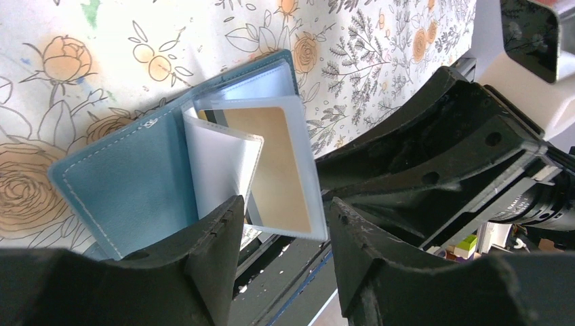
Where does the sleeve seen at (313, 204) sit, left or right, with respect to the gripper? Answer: Right.
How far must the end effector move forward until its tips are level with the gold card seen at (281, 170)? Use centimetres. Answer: Approx. 1.6 cm.
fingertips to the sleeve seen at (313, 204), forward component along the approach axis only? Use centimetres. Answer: Approx. 0.8 cm.
